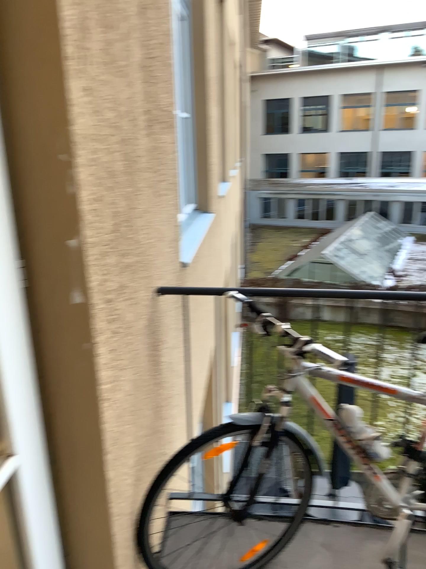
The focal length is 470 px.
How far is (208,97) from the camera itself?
13.6ft

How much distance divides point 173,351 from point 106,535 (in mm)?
985

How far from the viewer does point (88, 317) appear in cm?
113

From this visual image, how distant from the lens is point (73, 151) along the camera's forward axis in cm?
102

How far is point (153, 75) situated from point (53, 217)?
2.94 feet

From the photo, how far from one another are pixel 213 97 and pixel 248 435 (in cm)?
339

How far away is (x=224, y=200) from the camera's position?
14.8 ft

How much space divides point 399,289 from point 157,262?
94cm

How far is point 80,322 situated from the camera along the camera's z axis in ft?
3.70

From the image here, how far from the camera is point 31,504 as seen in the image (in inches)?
43.9

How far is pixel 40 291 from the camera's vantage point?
1.12 m

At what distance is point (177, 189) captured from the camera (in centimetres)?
367

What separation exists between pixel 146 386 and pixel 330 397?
0.68 meters

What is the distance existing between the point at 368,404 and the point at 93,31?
5.39 ft

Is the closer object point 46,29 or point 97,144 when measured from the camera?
point 46,29

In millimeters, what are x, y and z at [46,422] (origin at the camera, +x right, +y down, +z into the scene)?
(-427, 371, 1216)

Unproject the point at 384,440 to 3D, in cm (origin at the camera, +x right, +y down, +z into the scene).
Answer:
(65, 62, 179)

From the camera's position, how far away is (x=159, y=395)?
1.92 meters

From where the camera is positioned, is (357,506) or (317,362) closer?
(317,362)

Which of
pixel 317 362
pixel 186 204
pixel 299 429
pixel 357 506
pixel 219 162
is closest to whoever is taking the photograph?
pixel 317 362

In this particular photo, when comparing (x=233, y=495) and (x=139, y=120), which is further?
(x=233, y=495)

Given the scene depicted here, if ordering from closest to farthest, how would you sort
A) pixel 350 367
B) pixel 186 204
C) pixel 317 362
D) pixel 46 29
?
pixel 46 29 → pixel 317 362 → pixel 350 367 → pixel 186 204

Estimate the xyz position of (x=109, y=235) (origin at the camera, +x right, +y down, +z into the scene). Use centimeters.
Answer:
(-27, -11, 125)
